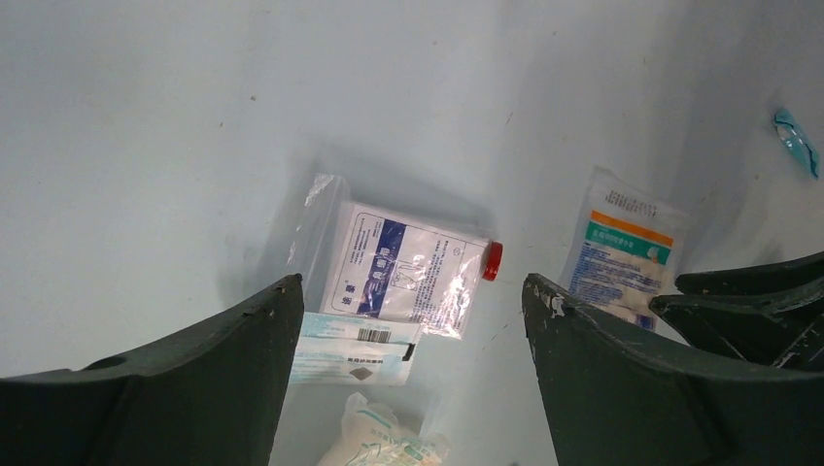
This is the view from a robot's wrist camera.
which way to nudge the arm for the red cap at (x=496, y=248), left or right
Right
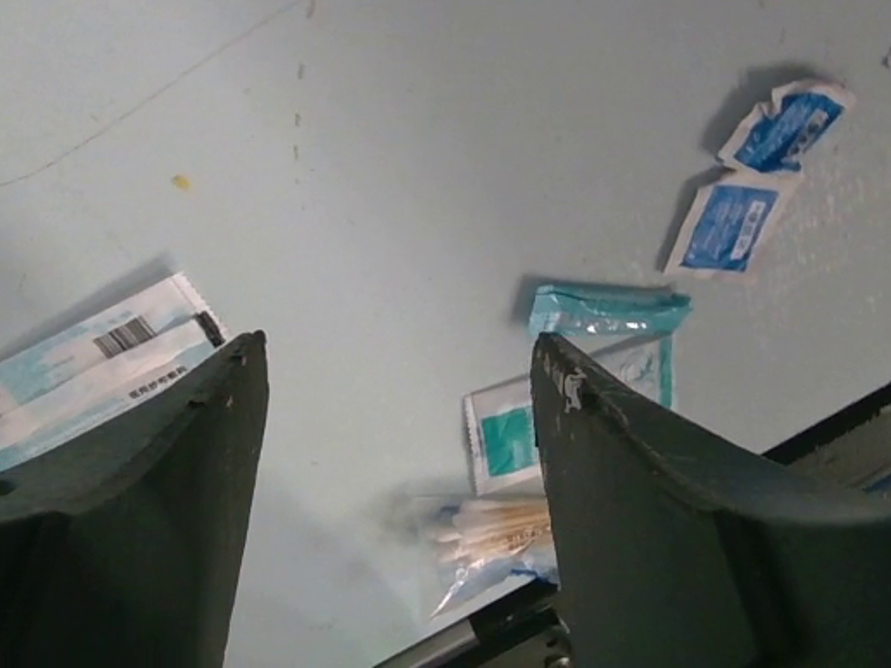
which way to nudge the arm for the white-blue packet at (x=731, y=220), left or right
Right
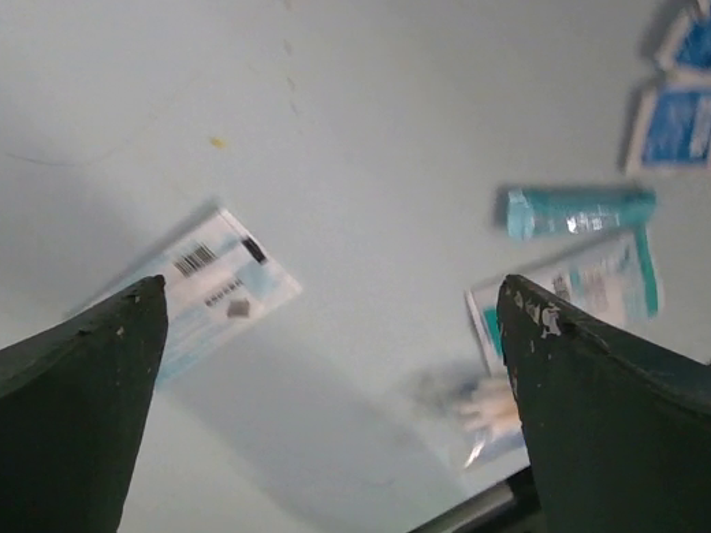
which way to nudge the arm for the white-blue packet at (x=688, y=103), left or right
Right
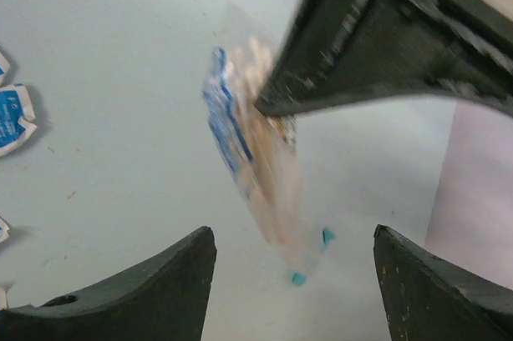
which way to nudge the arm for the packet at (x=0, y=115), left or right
Left
